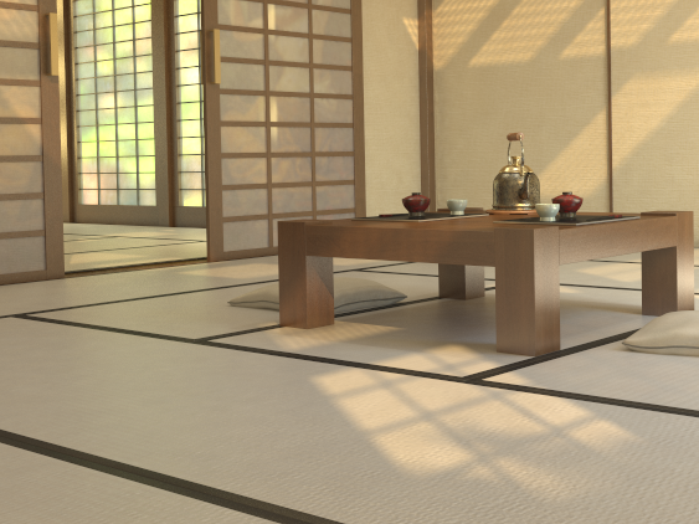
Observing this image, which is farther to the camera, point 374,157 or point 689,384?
point 374,157

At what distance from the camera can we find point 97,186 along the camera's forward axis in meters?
10.4

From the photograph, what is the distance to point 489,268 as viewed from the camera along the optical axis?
17.7 ft

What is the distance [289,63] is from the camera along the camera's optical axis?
21.4ft

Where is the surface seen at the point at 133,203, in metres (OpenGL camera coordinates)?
(-1.97, 0.54, -10.05)

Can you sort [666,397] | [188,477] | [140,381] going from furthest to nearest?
[140,381] > [666,397] > [188,477]

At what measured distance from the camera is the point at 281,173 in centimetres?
653

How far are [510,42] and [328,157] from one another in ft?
4.89

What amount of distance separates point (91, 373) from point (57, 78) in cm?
279

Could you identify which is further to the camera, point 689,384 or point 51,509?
point 689,384

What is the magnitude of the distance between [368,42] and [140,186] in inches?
138

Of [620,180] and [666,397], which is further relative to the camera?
[620,180]

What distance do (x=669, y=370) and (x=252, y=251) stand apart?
3.85 m

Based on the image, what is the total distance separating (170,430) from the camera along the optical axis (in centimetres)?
230

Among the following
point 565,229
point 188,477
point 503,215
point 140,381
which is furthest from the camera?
point 503,215

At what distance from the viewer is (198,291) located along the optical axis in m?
4.74

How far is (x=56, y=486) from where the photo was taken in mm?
1922

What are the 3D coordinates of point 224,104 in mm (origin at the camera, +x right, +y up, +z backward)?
(-706, 885, -6170)

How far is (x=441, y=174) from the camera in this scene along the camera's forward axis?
7683 mm

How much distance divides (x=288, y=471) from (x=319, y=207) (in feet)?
15.9

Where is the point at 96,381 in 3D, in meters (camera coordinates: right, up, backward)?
(-0.64, -0.30, -2.82)

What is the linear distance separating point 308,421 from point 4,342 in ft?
4.99

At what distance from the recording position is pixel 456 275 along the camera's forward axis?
4.26 metres
